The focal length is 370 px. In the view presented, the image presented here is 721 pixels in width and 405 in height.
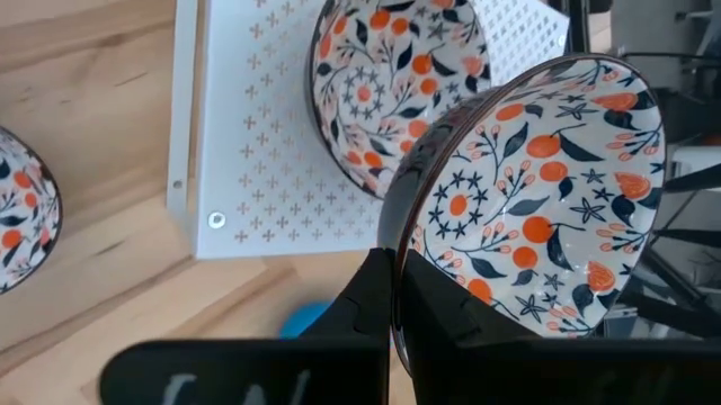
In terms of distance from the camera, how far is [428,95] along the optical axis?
0.23 m

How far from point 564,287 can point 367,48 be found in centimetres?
16.5

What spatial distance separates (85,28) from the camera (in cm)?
25.4

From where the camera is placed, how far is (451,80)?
0.22 m

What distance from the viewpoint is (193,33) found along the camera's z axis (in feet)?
0.95

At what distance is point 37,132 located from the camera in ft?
0.82

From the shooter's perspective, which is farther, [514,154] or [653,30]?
[653,30]

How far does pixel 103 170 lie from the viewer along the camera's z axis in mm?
275

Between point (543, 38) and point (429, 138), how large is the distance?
0.29m

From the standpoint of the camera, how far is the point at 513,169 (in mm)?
157

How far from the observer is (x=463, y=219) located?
0.513 ft

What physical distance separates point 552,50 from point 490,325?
0.36 metres

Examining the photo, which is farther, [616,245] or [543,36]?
[543,36]

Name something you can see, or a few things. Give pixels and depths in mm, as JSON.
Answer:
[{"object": "speckled bowl", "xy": [530, 208], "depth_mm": 164}, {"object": "rack bowl", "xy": [388, 78], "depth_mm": 227}]

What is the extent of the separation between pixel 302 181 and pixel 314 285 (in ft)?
0.67

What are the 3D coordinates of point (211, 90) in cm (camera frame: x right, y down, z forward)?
(-7.7, -5.9, 18.4)

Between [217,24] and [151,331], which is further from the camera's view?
[151,331]

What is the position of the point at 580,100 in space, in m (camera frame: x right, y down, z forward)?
(0.083, -0.040, 0.138)
